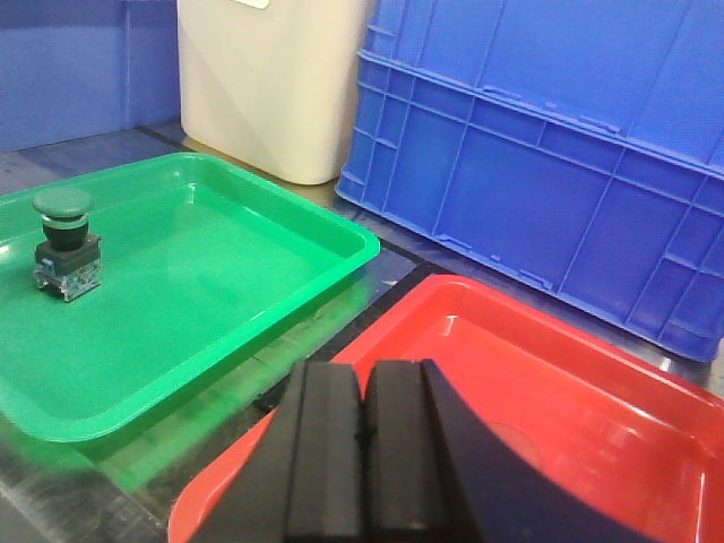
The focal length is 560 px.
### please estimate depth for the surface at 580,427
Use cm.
40.3

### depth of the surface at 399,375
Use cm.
11.1

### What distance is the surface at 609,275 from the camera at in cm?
51.4

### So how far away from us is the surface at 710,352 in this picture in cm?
48.9

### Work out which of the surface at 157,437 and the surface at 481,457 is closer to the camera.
surface at 481,457

